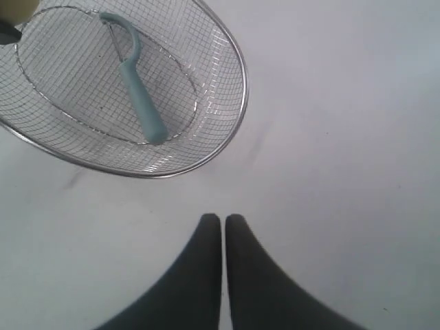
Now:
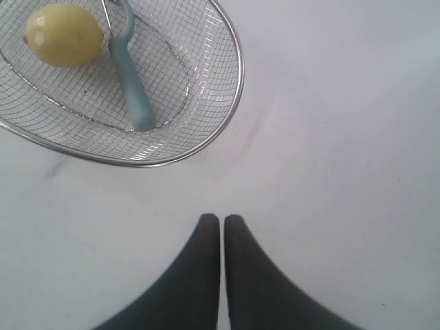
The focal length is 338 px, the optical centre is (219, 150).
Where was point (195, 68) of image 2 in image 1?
[203, 84]
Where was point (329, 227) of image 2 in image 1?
[334, 236]
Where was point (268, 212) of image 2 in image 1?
[274, 220]
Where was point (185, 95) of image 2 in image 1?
[194, 109]
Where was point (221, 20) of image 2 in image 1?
[226, 41]
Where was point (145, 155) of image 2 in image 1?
[156, 167]
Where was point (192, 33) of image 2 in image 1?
[200, 52]
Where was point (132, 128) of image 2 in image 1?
[144, 142]
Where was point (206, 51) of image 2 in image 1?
[213, 68]
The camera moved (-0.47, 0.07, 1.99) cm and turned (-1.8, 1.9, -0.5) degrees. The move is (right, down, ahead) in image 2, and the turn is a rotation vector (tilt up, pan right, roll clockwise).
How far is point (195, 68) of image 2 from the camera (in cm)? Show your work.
Same point in image 1: (203, 84)
Lens distortion: small
Corrected for the turn = (203, 84) rotated by (1.8, -1.9, 0.5) degrees = (192, 73)
Parallax in y = 73 - 68 = 5 px, too small to triangulate
Depth by eye: about 37.7 cm
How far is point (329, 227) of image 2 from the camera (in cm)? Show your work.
Same point in image 1: (334, 236)
Lens distortion: small
Corrected for the turn = (334, 236) rotated by (1.8, -1.9, 0.5) degrees = (320, 225)
Parallax in x = 320 - 329 = -9 px, too small to triangulate
Depth by eye: about 38.9 cm
